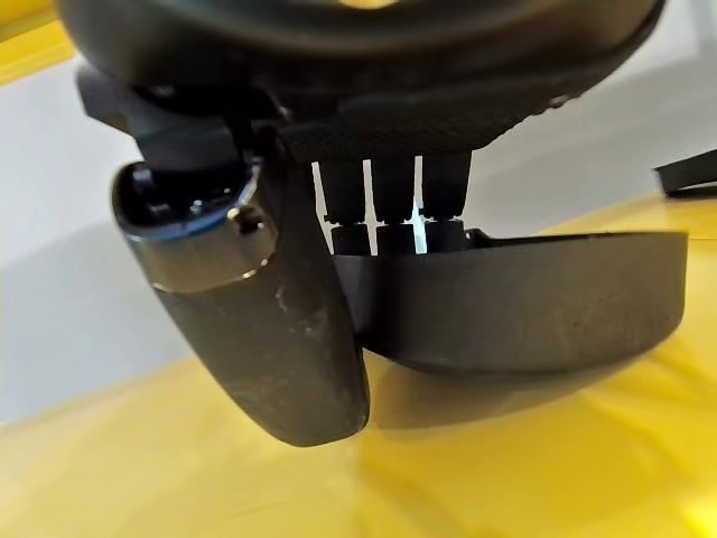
Work out how far the spot at x=640, y=464 is from the camera's viewpoint. Answer in mm. Return JSON.
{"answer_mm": 87}
More than 50 millimeters between the camera and the spot at x=700, y=399? Return JSON.
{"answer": true}
Of the spot at x=490, y=83 and the spot at x=710, y=472, which one is farther from the camera? Return JSON.
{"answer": "spot at x=710, y=472"}
what depth is the spot at x=546, y=239 at
Answer in mm. Return JSON.
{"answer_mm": 87}
What's the 3D distance the spot at x=640, y=464 to the spot at x=710, y=472? Answer in mm. Return JSON.
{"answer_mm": 14}
50 millimeters — is the spot at x=623, y=246 closer than that to the camera? Return JSON.
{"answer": false}
Camera-to-spot at x=536, y=506 range? Answer in mm. Return JSON.
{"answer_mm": 88}
